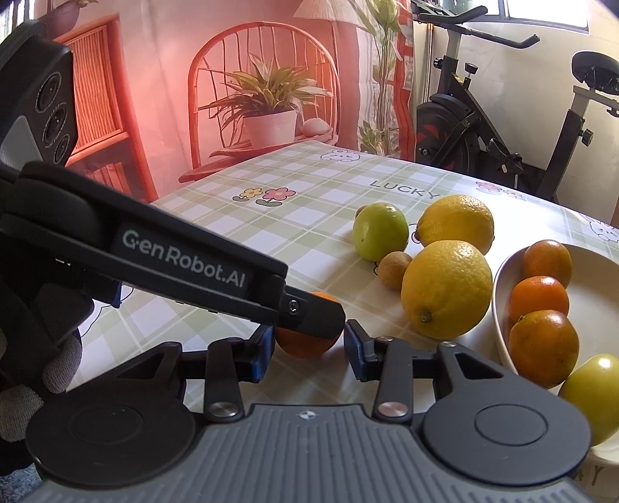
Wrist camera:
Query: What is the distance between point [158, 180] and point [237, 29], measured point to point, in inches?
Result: 15.9 in
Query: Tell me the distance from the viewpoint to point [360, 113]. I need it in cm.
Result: Estimated at 83.4 cm.
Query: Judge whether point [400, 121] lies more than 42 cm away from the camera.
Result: yes
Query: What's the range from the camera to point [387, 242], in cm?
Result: That's 20.8 cm.
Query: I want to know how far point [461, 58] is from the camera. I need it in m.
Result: The camera is 1.020 m from point [461, 58].
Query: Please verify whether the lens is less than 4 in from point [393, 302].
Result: no
